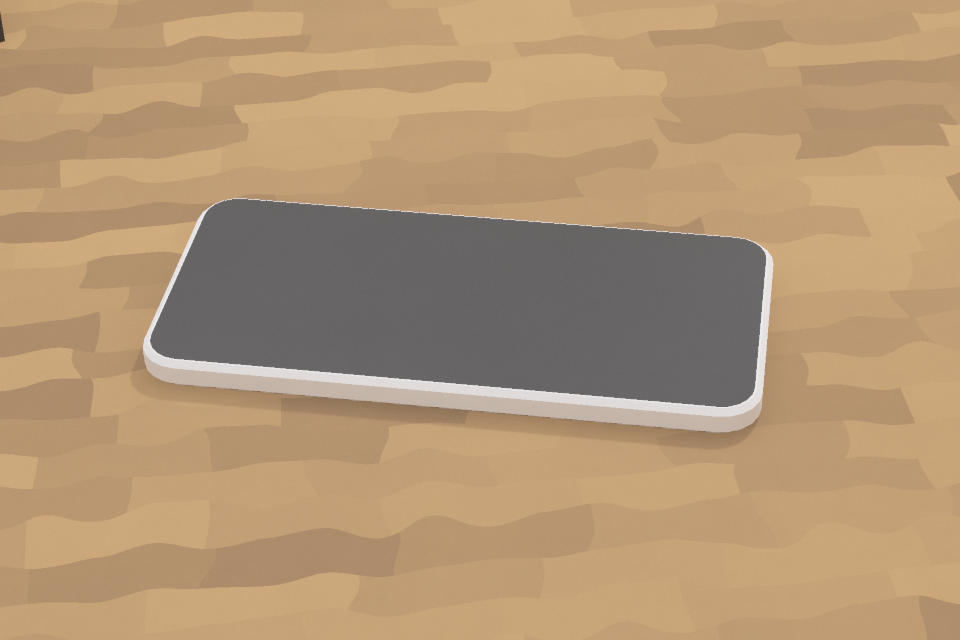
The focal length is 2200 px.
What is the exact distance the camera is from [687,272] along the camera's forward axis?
0.591 meters

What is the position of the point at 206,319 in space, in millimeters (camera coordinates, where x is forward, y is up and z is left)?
(577, 0, 72)

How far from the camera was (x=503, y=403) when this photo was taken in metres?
0.554

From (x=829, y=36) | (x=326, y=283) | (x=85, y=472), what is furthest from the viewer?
(x=829, y=36)

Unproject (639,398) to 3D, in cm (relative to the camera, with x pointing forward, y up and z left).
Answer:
(54.9, -2.0, -4.0)

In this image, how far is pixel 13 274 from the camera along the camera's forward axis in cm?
60.8

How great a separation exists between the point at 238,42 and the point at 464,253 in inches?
5.86

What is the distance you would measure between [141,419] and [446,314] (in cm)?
8.4

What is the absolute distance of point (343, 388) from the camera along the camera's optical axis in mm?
559

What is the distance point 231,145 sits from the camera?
0.659 meters

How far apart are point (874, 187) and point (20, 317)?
245 mm

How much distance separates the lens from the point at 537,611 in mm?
502

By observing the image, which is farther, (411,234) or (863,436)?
(411,234)

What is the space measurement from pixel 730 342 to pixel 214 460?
13.5cm

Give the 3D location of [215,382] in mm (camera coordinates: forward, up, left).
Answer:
(564, -16, 68)

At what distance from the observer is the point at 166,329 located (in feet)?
1.883

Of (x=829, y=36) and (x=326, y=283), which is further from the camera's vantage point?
(x=829, y=36)

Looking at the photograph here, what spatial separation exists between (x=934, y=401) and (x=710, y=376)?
58 millimetres

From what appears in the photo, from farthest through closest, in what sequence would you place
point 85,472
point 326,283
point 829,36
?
point 829,36 > point 326,283 > point 85,472

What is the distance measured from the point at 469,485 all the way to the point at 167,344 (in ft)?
0.299

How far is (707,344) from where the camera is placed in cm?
56.6

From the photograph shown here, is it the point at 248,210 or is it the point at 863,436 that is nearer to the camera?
the point at 863,436

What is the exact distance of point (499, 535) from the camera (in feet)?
1.713
